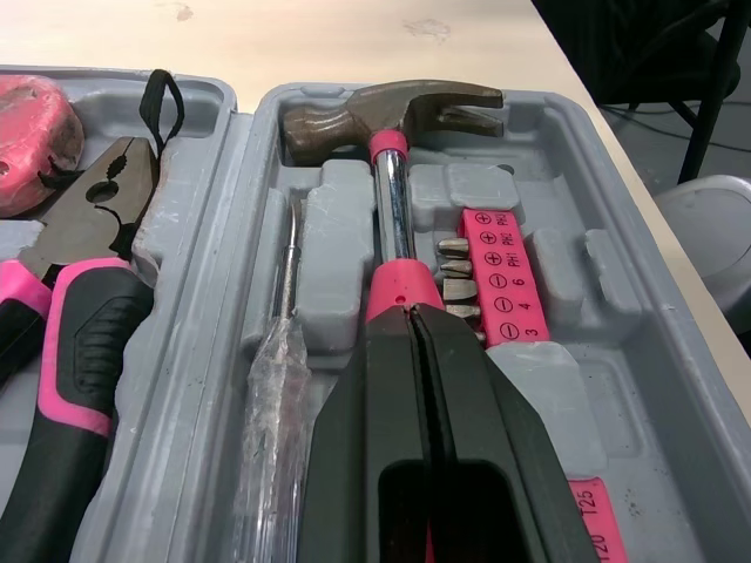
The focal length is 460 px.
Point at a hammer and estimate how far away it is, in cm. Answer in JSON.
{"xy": [387, 112], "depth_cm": 15.7}
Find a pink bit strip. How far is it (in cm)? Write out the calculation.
Location: (499, 276)
Edge pixels: (474, 280), (531, 269)
Size in pixels = √((531 - 474)² + (280 - 269)²) = 58 px
Real size ≈ 1.7 cm
Depth = focal length · real size / size in pixels = 460 · 1.7 / 58 = 13.5 cm
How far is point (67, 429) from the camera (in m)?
0.092
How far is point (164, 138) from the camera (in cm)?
15.8
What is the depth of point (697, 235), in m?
0.250
